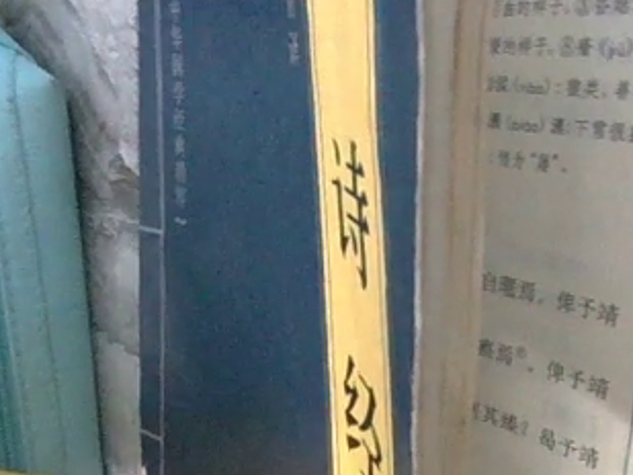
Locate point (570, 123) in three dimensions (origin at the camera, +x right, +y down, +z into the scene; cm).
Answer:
(3.9, -1.7, 12.0)

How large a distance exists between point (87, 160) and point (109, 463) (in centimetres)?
8.4

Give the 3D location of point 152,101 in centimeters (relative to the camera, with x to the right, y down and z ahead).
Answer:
(-3.7, -3.1, 19.5)

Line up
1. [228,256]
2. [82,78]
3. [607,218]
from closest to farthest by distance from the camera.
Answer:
[607,218], [228,256], [82,78]

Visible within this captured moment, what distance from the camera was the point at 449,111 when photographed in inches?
3.09

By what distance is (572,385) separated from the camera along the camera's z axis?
122 mm

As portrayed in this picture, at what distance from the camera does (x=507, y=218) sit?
129 mm

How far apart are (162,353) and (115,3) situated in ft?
0.279

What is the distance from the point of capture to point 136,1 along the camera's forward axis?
19.9cm

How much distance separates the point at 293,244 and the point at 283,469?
4.4 cm

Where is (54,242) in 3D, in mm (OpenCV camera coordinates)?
(-67, 2, 215)

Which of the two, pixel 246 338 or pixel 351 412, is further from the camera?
pixel 246 338

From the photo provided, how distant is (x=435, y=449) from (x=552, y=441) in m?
0.052

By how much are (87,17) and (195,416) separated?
10.6cm

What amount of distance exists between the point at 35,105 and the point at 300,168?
0.331 feet

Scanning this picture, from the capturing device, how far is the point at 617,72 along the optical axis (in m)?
0.114

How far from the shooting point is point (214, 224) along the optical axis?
0.551 feet

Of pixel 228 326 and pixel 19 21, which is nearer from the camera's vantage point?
pixel 228 326

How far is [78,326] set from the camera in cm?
22.1

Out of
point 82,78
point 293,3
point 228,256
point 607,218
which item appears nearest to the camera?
point 607,218

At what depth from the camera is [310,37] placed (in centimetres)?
13.4

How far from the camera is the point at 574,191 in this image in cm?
12.0

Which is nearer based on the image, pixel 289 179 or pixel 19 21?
pixel 289 179
